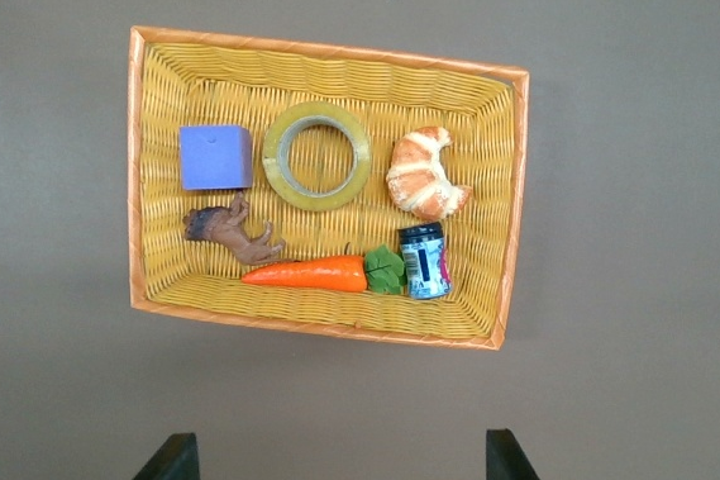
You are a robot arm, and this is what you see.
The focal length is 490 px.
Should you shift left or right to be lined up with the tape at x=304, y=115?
left
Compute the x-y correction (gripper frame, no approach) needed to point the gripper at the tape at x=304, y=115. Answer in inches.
2.4 to the left, 6.6 up
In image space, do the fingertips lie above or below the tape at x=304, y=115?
below
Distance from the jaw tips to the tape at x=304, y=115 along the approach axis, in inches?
14.4
